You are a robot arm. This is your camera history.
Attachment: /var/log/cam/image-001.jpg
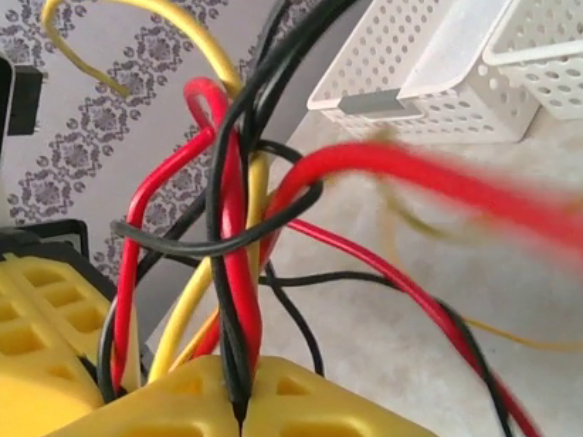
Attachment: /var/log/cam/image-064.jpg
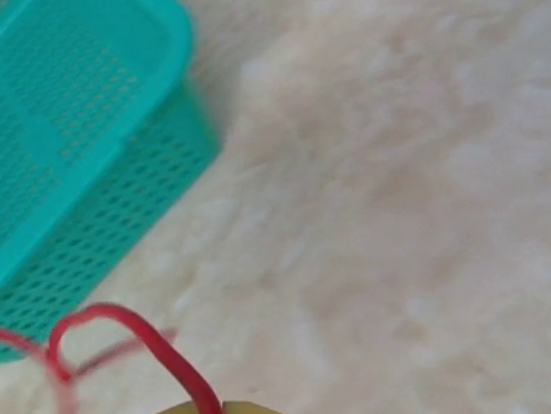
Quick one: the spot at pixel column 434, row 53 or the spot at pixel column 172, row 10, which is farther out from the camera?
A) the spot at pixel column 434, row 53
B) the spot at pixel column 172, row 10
A
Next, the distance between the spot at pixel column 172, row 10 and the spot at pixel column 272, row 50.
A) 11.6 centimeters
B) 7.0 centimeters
A
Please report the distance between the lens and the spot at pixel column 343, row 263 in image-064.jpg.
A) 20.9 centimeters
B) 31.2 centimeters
B
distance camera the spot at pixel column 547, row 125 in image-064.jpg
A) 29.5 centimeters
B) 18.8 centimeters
A
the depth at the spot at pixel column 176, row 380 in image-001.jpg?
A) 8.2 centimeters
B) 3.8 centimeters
A
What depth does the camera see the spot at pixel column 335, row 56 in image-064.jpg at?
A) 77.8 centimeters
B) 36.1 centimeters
B
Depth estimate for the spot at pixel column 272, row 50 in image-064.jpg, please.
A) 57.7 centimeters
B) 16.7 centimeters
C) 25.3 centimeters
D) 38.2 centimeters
D
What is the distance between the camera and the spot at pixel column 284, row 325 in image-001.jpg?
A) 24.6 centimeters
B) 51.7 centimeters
B
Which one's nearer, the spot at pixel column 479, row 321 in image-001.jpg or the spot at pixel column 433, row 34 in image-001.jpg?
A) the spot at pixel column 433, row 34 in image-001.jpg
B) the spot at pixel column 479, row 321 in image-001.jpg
B
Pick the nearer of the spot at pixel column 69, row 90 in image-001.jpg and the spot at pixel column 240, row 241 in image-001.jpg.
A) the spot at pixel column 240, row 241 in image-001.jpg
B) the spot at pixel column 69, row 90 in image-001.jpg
A
